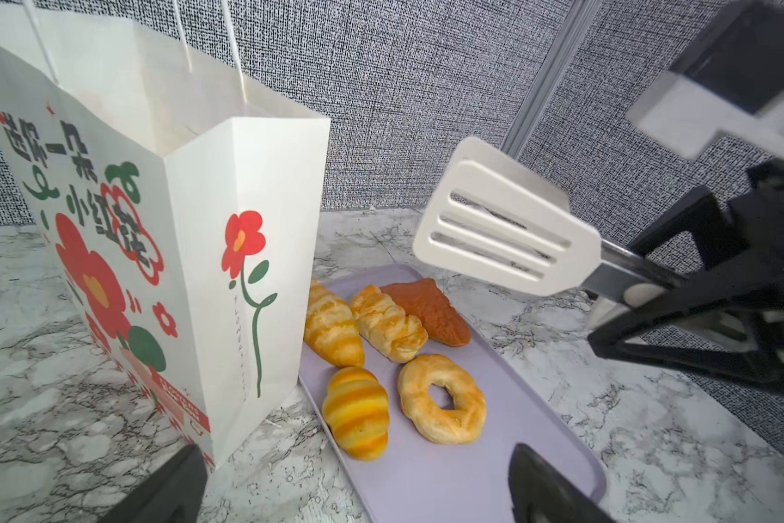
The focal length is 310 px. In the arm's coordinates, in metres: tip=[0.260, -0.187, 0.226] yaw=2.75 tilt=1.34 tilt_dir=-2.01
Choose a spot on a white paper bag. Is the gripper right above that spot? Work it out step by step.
White paper bag: pixel (184, 216)
Where the gripper would land: below the picture
Gap right in the picture ≈ -0.075 m
Gap up in the picture ≈ 0.076 m
Picture right, in the arm's axes = (cos(yaw), sin(yaw)) = (cos(2.75), sin(2.75)) = (-0.924, 0.382)
Picture up, in the arm's axes = (-sin(yaw), cos(yaw)) = (-0.382, -0.924)
Move = gap right · picture right + gap up · picture up = -0.075 · (-0.924, 0.382) + 0.076 · (-0.382, -0.924) = (0.040, -0.099) m
New position = tip + move = (0.260, -0.187) + (0.040, -0.099) = (0.300, -0.286) m
Distance to move = √(0.040² + (-0.099)²) = 0.107 m
Lined up (within 0.02 m)? 0.107 ≥ 0.02, so no
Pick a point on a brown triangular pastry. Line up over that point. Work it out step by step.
Brown triangular pastry: pixel (429, 308)
Where the gripper would land: below the picture
Gap right in the picture ≈ 0.152 m
Gap up in the picture ≈ 0.271 m
Picture right, in the arm's axes = (cos(yaw), sin(yaw)) = (cos(2.75), sin(2.75)) = (-0.924, 0.382)
Picture up, in the arm's axes = (-sin(yaw), cos(yaw)) = (-0.382, -0.924)
Move = gap right · picture right + gap up · picture up = 0.152 · (-0.924, 0.382) + 0.271 · (-0.382, -0.924) = (-0.244, -0.192) m
New position = tip + move = (0.260, -0.187) + (-0.244, -0.192) = (0.016, -0.379) m
Distance to move = √((-0.244)² + (-0.192)²) = 0.310 m
Lined up already (within 0.02 m)? 0.310 ≥ 0.02, so no
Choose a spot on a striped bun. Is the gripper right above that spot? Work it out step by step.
Striped bun: pixel (355, 413)
Where the gripper would land: below the picture
Gap right in the picture ≈ 0.045 m
Gap up in the picture ≈ 0.115 m
Picture right, in the arm's axes = (cos(yaw), sin(yaw)) = (cos(2.75), sin(2.75)) = (-0.924, 0.382)
Picture up, in the arm's axes = (-sin(yaw), cos(yaw)) = (-0.382, -0.924)
Move = gap right · picture right + gap up · picture up = 0.045 · (-0.924, 0.382) + 0.115 · (-0.382, -0.924) = (-0.086, -0.089) m
New position = tip + move = (0.260, -0.187) + (-0.086, -0.089) = (0.174, -0.276) m
Distance to move = √((-0.086)² + (-0.089)²) = 0.124 m
Lined up (within 0.02 m)? 0.124 ≥ 0.02, so no
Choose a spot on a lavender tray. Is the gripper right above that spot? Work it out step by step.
Lavender tray: pixel (449, 490)
Where the gripper would land: below the picture
Gap right in the picture ≈ 0.150 m
Gap up in the picture ≈ 0.073 m
Picture right, in the arm's axes = (cos(yaw), sin(yaw)) = (cos(2.75), sin(2.75)) = (-0.924, 0.382)
Picture up, in the arm's axes = (-sin(yaw), cos(yaw)) = (-0.382, -0.924)
Move = gap right · picture right + gap up · picture up = 0.150 · (-0.924, 0.382) + 0.073 · (-0.382, -0.924) = (-0.166, -0.010) m
New position = tip + move = (0.260, -0.187) + (-0.166, -0.010) = (0.094, -0.197) m
Distance to move = √((-0.166)² + (-0.010)²) = 0.166 m
Lined up (within 0.02 m)? 0.166 ≥ 0.02, so no
